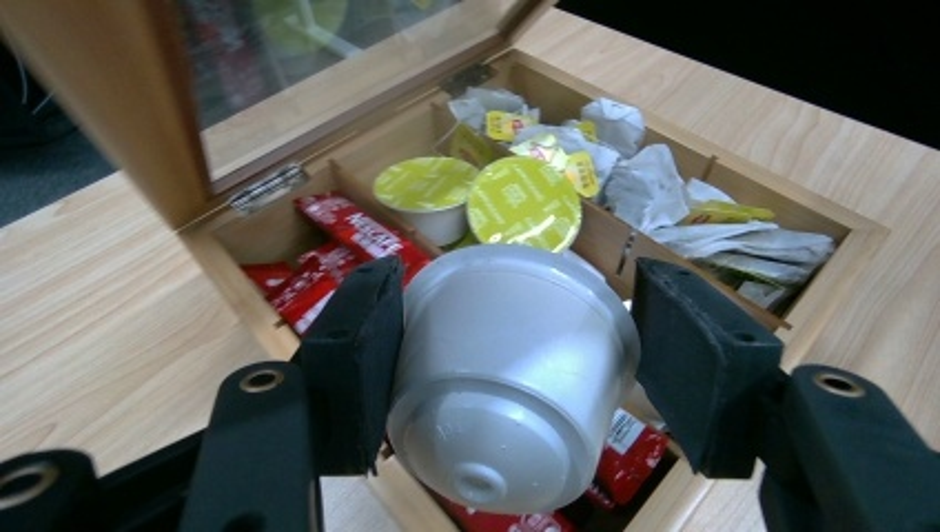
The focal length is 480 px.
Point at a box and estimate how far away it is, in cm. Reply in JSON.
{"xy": [360, 116], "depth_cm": 25.6}
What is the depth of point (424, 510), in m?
0.15
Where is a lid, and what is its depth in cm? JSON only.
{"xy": [422, 185], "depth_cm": 23.3}
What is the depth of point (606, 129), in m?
0.27
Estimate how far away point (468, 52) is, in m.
0.28
